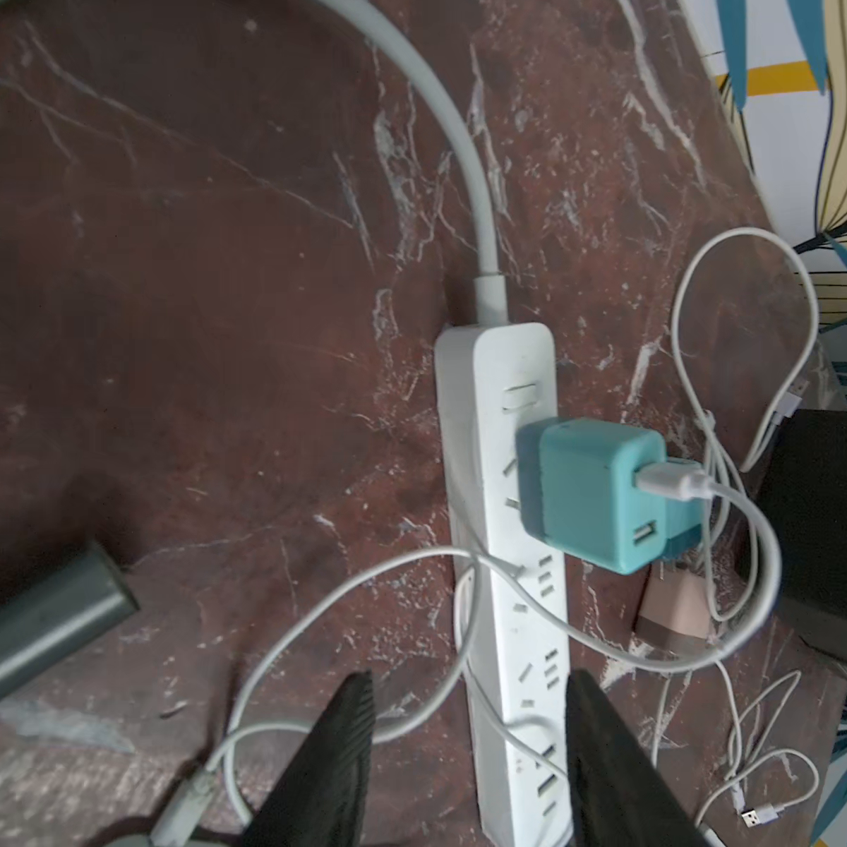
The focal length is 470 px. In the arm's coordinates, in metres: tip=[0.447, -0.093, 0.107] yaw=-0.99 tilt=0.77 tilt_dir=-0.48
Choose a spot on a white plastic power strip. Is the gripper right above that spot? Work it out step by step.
White plastic power strip: at (493, 363)
Spot straight below the gripper: (305, 558)
Gap right in the image: about 0.059 m
Gap up in the image: about 0.061 m
Image right, in the arm's axes = (cos(yaw), sin(yaw)) = (cos(-0.99), sin(-0.99)) = (0.549, -0.836)
Image up, in the arm's axes = (-sin(yaw), cos(yaw)) = (0.836, 0.549)
Move = gap right * image right + gap up * image up = 0.059 * (0.549, -0.836) + 0.061 * (0.836, 0.549) = (0.083, -0.016) m
Goal = tip + move = (0.447, -0.093) + (0.083, -0.016) = (0.530, -0.109) m
Distance to move = sqrt(0.083^2 + (-0.016)^2) = 0.085 m
Lined up (within 0.02 m)? 0.085 >= 0.02, so no
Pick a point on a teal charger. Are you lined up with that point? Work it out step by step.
Teal charger: at (588, 513)
Spot straight below the gripper: (305, 558)
Gap right in the image: about 0.069 m
Gap up in the image: about 0.016 m
Image right, in the arm's axes = (cos(yaw), sin(yaw)) = (cos(-0.99), sin(-0.99)) = (0.549, -0.836)
Image up, in the arm's axes = (-sin(yaw), cos(yaw)) = (0.836, 0.549)
Move = gap right * image right + gap up * image up = 0.069 * (0.549, -0.836) + 0.016 * (0.836, 0.549) = (0.051, -0.049) m
Goal = tip + move = (0.447, -0.093) + (0.051, -0.049) = (0.498, -0.142) m
Distance to move = sqrt(0.051^2 + (-0.049)^2) = 0.071 m
Lined up (within 0.02 m)? 0.071 >= 0.02, so no
